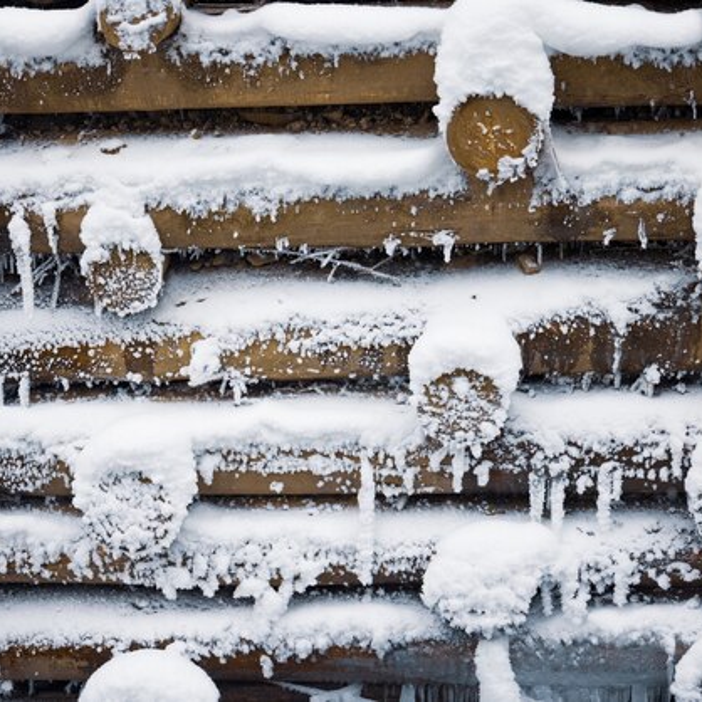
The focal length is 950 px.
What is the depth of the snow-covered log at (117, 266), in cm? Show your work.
Opposite edges: (120, 205), (120, 317)
Actual size: about 33.8 cm
Size in the image = 317 - 205 = 112 px
Distance = focal length * actual size / size in the image = 950 * 33.8 / 112 = 286.7 cm
